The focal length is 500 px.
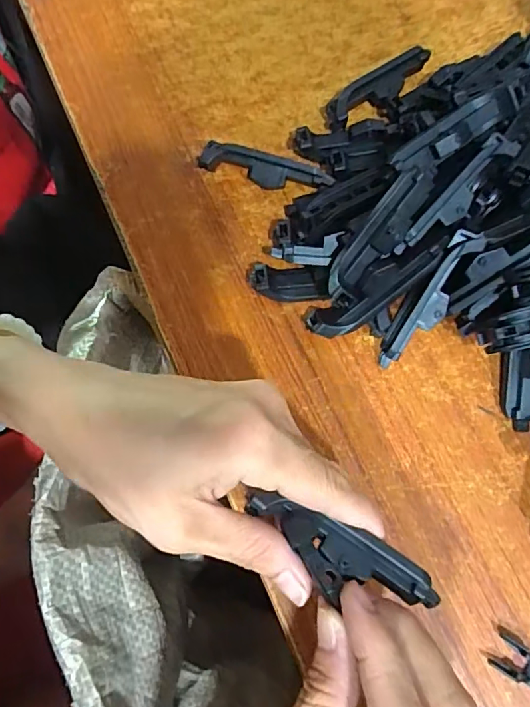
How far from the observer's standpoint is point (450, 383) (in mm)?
249

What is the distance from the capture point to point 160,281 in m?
0.271

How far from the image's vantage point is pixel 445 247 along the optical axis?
0.234 meters

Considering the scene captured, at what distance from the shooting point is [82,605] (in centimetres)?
26.0

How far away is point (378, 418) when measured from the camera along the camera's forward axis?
0.803 feet

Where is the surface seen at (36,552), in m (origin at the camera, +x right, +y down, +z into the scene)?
(-0.114, 0.100, 0.249)

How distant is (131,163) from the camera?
0.297 m

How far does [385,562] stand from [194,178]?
22.8cm

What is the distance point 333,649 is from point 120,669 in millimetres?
156

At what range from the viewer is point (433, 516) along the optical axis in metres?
0.229

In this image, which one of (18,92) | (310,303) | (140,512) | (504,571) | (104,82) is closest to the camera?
(140,512)

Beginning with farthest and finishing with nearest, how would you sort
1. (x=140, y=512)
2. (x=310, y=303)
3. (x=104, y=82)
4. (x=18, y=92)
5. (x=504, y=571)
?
1. (x=18, y=92)
2. (x=104, y=82)
3. (x=310, y=303)
4. (x=504, y=571)
5. (x=140, y=512)

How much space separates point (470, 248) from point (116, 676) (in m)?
0.275

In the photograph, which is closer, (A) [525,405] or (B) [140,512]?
(B) [140,512]

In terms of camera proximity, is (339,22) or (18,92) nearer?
(339,22)

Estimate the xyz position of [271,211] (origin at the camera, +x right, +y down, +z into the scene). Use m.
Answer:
(0.004, -0.081, 0.284)

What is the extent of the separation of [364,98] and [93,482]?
263 mm

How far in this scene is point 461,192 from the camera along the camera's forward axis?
0.235m

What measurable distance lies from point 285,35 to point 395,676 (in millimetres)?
352

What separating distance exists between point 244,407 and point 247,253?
0.135 metres

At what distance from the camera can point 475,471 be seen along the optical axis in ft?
0.769

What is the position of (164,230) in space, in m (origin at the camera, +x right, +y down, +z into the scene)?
(-0.057, -0.070, 0.281)

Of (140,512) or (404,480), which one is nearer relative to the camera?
(140,512)
